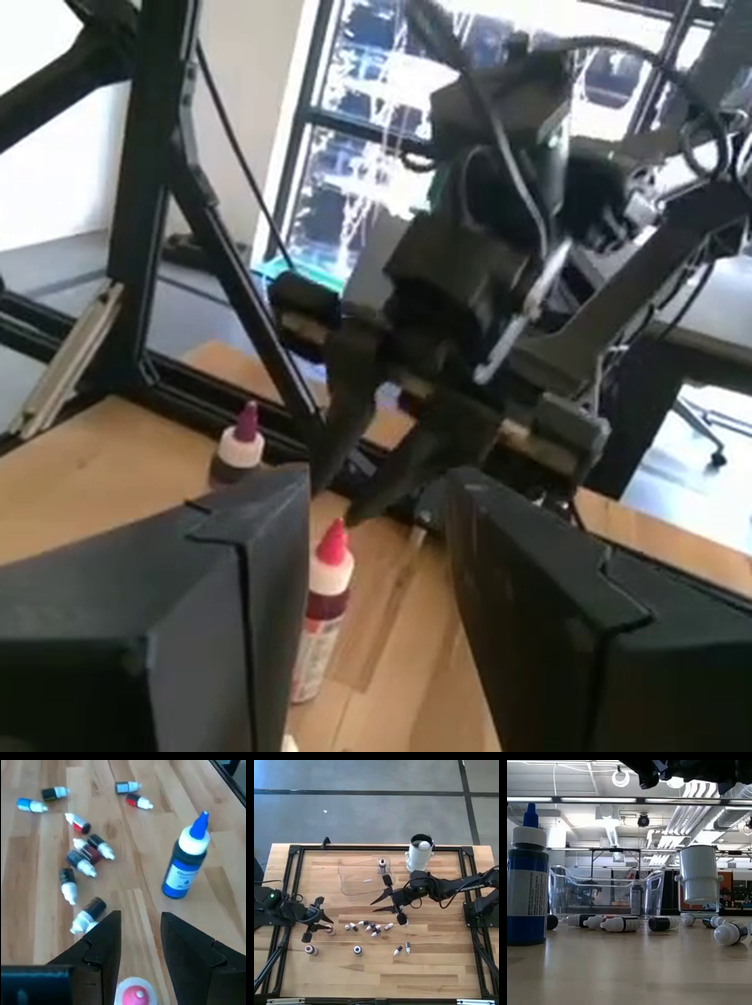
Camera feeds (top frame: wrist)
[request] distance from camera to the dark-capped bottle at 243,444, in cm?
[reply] 42.9 centimeters
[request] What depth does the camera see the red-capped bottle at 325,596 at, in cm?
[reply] 35.1 centimeters
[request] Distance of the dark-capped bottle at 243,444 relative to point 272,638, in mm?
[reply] 365 millimeters
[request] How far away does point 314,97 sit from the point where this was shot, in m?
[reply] 3.389 meters
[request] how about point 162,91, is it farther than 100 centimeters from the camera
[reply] No
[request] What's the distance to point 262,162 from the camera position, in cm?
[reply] 349.8 centimeters
